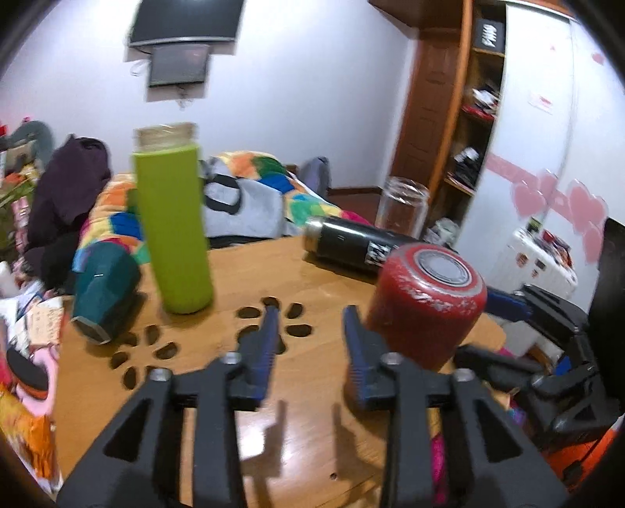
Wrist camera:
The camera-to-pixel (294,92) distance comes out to 1.6 m.
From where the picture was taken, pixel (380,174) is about 2.6 m away.
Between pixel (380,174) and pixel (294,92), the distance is 1.4 m.
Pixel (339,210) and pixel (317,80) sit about 1.6 m from each other.
